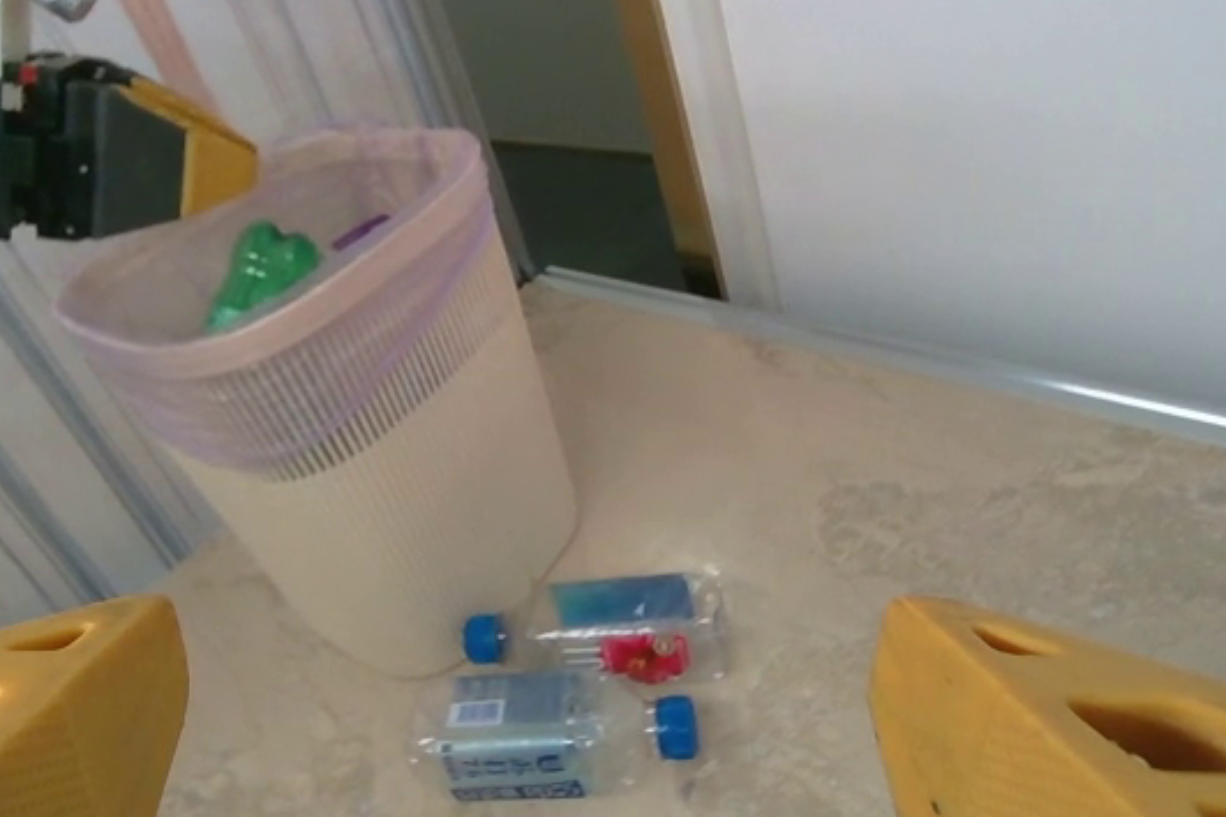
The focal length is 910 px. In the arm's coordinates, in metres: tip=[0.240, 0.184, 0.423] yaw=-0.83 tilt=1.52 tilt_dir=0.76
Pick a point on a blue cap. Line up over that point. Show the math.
Blue cap: at (677, 737)
Spot straight below the gripper: below the picture
Error right in the picture ≈ -0.031 m
Error up in the picture ≈ 0.244 m
Picture right, in the arm's axes = (cos(yaw), sin(yaw)) = (cos(-0.83), sin(-0.83)) = (0.675, -0.738)
Picture up, in the arm's axes = (-sin(yaw), cos(yaw)) = (0.738, 0.675)
Move = error right × picture right + error up × picture up = -0.031 × (0.675, -0.738) + 0.244 × (0.738, 0.675) = (0.159, 0.188) m
Target = tip + move = (0.240, 0.184) + (0.159, 0.188) = (0.399, 0.372) m
Length of the move = √(0.159² + 0.188²) = 0.246 m
Lined up to begin with (within 0.02 m)? 0.246 ≥ 0.02, so no
